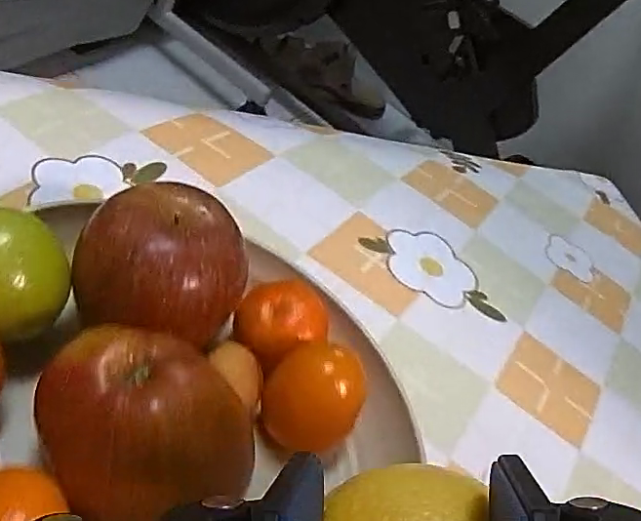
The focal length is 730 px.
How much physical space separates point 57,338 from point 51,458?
0.068 metres

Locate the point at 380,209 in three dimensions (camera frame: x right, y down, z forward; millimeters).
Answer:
(33, -29, 406)

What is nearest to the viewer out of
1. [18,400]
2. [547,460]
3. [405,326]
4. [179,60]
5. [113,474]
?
[113,474]

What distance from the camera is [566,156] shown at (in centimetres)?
139.7

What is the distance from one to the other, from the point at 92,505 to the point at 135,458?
0.070 ft

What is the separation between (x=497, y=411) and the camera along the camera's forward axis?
32.9cm

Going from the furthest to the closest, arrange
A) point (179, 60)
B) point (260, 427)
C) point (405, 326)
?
point (179, 60)
point (405, 326)
point (260, 427)

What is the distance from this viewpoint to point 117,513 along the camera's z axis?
0.616 feet

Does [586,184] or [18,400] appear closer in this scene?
[18,400]

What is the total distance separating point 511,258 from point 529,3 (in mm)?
1036

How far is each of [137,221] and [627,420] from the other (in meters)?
0.276

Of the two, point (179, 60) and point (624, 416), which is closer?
point (624, 416)

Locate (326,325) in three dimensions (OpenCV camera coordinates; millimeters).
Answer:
(2, 25, 279)

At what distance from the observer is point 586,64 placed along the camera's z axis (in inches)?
50.89

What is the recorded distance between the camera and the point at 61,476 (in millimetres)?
192

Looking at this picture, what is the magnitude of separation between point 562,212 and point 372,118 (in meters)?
0.972

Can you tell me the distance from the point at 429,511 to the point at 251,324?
5.21 inches

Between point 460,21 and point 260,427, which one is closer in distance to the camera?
point 260,427

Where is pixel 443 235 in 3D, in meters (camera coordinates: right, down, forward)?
(0.070, -0.014, 0.413)

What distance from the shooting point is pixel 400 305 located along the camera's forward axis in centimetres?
35.4

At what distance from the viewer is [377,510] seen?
15.2cm

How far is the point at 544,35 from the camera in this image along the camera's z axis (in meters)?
1.046

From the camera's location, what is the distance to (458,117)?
1195 millimetres
